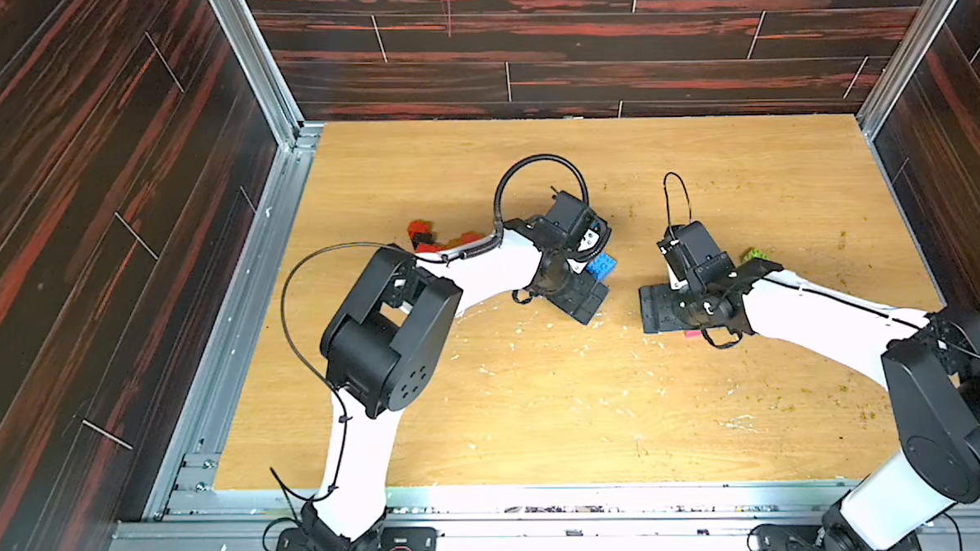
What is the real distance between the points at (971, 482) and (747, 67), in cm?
82.5
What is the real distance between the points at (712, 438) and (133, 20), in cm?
98.1
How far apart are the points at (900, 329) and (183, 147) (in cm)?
95.4
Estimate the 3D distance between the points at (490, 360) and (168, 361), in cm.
47.0
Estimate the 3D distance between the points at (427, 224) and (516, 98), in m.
0.32
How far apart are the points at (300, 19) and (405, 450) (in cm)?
73.4
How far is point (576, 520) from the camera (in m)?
0.81
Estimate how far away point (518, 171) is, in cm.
89.5
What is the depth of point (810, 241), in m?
1.06
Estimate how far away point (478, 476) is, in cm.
82.7
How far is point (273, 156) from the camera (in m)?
1.24
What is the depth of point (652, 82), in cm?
118.9
